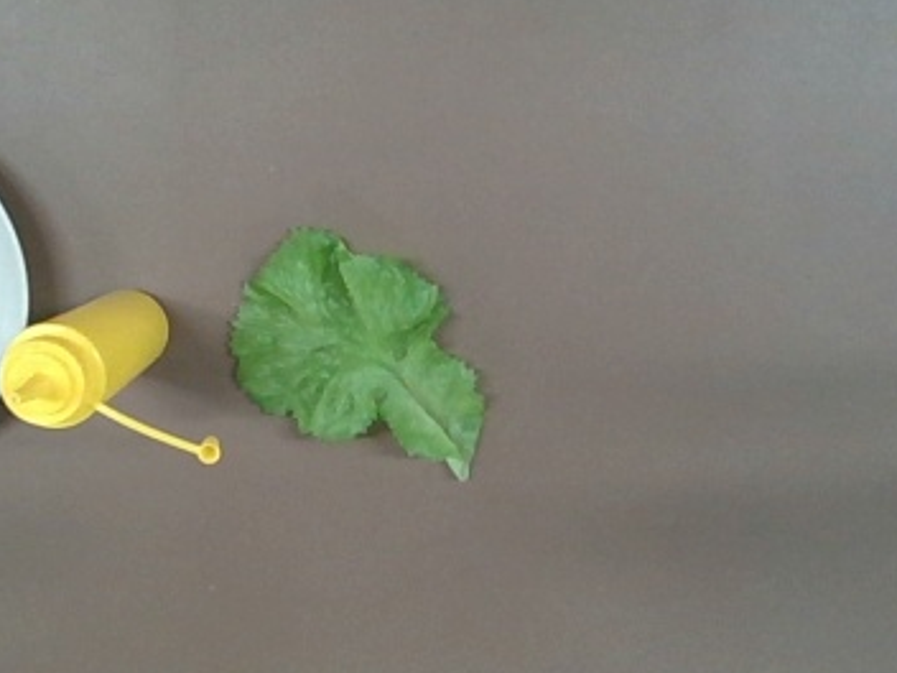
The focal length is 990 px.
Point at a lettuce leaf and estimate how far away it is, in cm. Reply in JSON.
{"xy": [337, 353], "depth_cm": 56.3}
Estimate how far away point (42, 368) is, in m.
0.421
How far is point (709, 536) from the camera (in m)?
0.593
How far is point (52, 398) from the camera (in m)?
0.424
